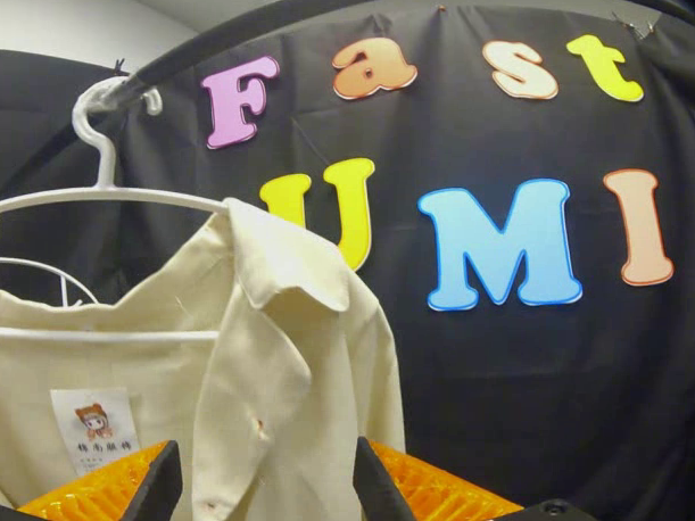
**Question:** How far away does the cream shirt at column 266, row 374 sit from the point where this was shot? A rough figure will do. Answer in a sentence.
**Answer:** Along the camera's viewing axis, the cream shirt at column 266, row 374 is 0.19 metres out.

**Question:** Give the range difference of point column 279, row 166 relative to point column 311, row 443. A rough figure will do. Answer in a sentence.
**Answer:** The distance from the camera to point column 279, row 166 minus the distance to point column 311, row 443 comes out to 0.71 metres.

**Question:** From this vantage point, how far off is point column 542, row 463? A rough figure will do. Answer in a sentence.
**Answer:** From where the picture was taken, point column 542, row 463 is about 0.73 metres away.

**Question:** How far away from the viewer does point column 212, row 43 sit? A rough figure will do. Answer in a sentence.
**Answer:** Seen from the camera, point column 212, row 43 lies at a depth of 0.16 metres.

**Question:** Please tell me the depth of point column 151, row 26 as seen from the camera. A rough figure will do. Answer in a sentence.
**Answer:** The depth of point column 151, row 26 is 1.69 metres.

**Question:** Camera distance of point column 479, row 428? A rough figure will do. Answer in a sentence.
**Answer:** From where the picture was taken, point column 479, row 428 is about 0.77 metres away.

**Question:** How far back from the lens is point column 464, row 390? A rough figure will do. Answer in a sentence.
**Answer:** Point column 464, row 390 is at a depth of 0.78 metres.

**Question:** What is the true 3D distance from the cream shirt at column 266, row 374 to point column 479, row 428? A rough figure will do. Answer in a sentence.
**Answer:** The distance from the cream shirt at column 266, row 374 to point column 479, row 428 is 0.79 metres.

